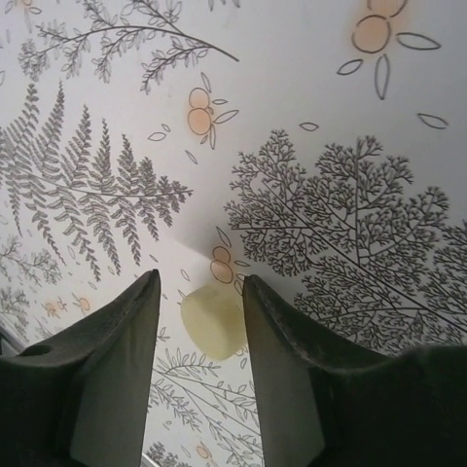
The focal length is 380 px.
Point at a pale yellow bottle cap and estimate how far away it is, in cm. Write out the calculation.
Pixel: (214, 319)
Edge pixels: (198, 289), (233, 354)
Size in the image = √((233 - 198)² + (354 - 289)²) = 74 px
True size ≈ 3.0 cm
Distance from the camera = focal length × true size / size in the image = 380 × 3.0 / 74 = 15.4 cm
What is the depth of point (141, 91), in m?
0.15
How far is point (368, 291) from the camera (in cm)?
12.4
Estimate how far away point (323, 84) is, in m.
0.11
